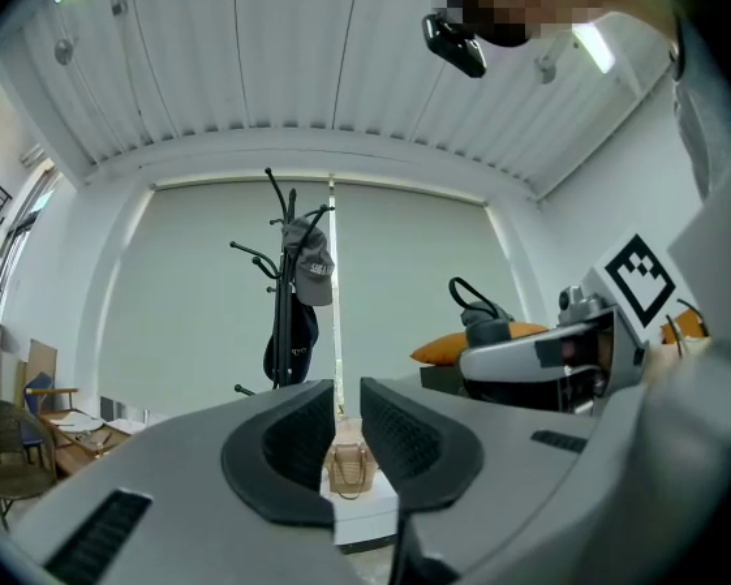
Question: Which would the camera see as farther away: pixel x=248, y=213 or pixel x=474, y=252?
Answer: pixel x=474, y=252

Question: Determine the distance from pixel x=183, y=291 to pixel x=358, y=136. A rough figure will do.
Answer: ~1.9 meters

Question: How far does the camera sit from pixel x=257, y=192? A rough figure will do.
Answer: ~1.4 meters

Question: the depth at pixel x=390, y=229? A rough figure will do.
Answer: ~1.5 meters

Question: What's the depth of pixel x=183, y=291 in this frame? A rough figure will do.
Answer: ~1.0 meters

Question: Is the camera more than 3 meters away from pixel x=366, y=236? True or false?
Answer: false

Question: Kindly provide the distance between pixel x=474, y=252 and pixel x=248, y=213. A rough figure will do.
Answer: ~2.0 meters

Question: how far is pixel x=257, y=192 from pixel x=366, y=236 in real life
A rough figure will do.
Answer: ~1.0 meters

